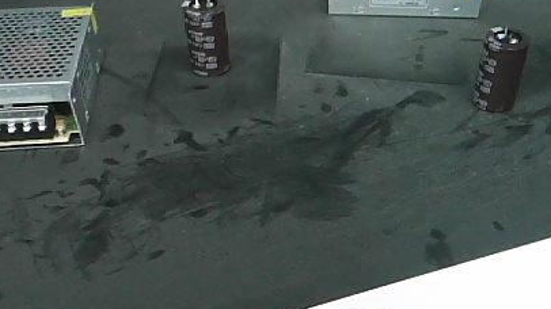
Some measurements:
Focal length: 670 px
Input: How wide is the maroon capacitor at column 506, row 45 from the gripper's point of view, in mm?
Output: 28 mm.
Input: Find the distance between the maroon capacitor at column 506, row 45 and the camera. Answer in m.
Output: 0.448 m.
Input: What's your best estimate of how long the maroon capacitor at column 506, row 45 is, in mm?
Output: 56 mm.
